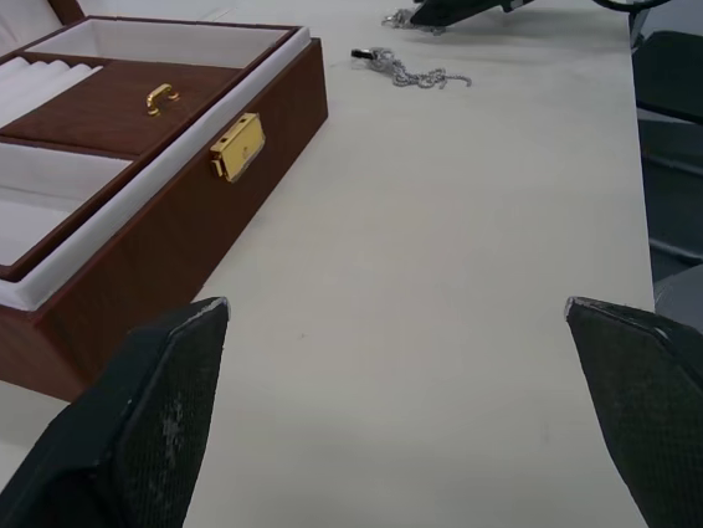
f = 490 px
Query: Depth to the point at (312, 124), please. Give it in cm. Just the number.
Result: 29.8
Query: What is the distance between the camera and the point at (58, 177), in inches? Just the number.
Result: 8.0
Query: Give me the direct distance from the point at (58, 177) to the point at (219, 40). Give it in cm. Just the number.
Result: 14.6
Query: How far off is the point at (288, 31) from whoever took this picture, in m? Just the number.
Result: 0.276
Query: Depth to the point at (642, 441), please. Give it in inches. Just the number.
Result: 3.0
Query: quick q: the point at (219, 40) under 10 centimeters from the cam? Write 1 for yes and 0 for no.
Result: 0
